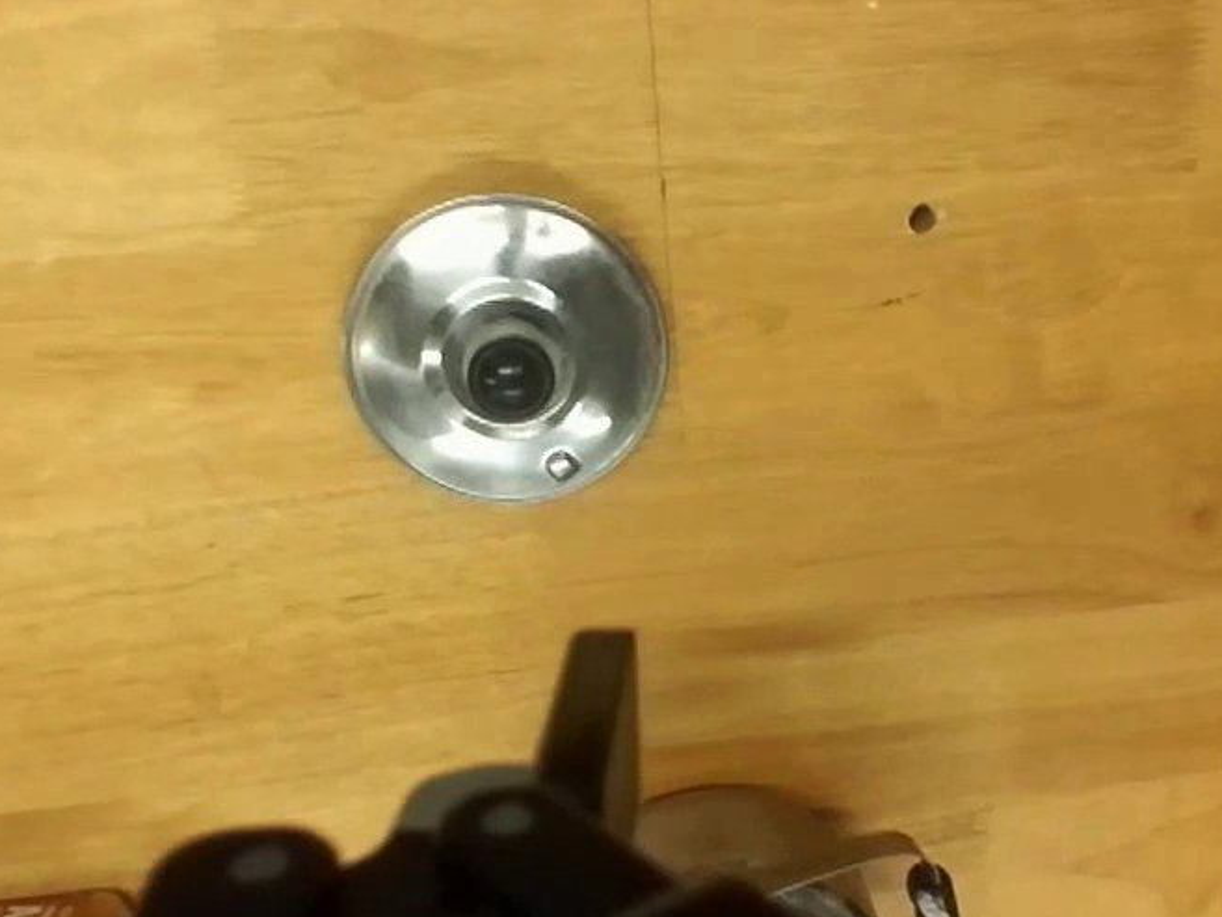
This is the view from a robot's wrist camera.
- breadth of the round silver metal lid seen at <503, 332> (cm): 9
